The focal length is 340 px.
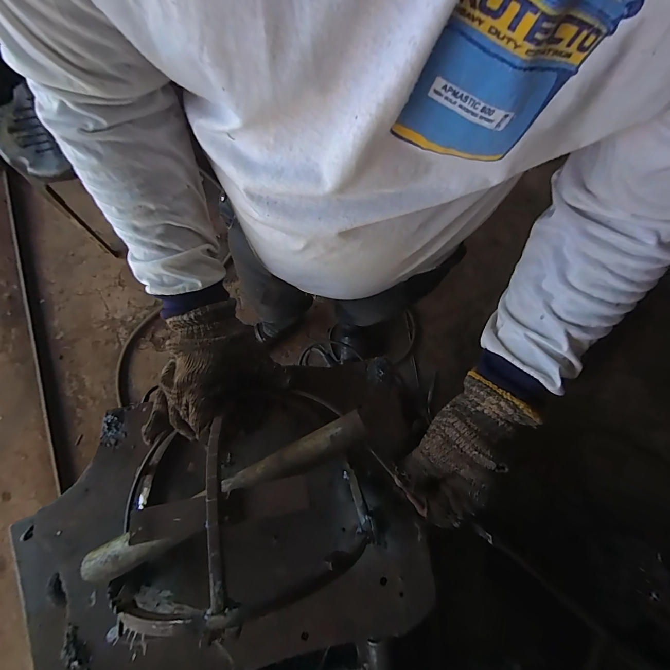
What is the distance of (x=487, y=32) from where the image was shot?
141mm

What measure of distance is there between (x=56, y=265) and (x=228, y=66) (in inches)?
59.57

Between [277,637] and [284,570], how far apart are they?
0.213 ft

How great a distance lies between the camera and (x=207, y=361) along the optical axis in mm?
350

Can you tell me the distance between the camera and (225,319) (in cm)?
37.1

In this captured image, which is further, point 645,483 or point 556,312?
point 645,483

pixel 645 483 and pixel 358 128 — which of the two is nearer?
pixel 358 128

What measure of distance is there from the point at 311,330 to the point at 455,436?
97.3 cm

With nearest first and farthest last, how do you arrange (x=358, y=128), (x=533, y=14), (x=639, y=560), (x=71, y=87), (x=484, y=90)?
(x=533, y=14), (x=484, y=90), (x=358, y=128), (x=71, y=87), (x=639, y=560)

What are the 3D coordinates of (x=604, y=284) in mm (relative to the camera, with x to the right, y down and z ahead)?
(217, -41, 276)

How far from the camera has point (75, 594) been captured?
36.5cm

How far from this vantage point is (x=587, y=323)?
0.949 feet

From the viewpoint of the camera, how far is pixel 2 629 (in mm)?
1085

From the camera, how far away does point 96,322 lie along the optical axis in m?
1.264

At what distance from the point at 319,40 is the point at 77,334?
56.91 inches

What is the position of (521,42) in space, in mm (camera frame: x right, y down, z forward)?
(75, -118, 138)

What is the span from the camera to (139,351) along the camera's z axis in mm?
1260

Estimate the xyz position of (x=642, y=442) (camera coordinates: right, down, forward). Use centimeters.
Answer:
(118.2, 41.2, 131.8)

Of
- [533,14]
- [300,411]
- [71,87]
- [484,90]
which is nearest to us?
[533,14]

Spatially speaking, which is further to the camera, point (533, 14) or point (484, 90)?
point (484, 90)

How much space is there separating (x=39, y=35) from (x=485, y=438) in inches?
16.95

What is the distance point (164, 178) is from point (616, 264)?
0.380 meters

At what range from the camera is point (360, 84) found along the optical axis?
0.584 ft
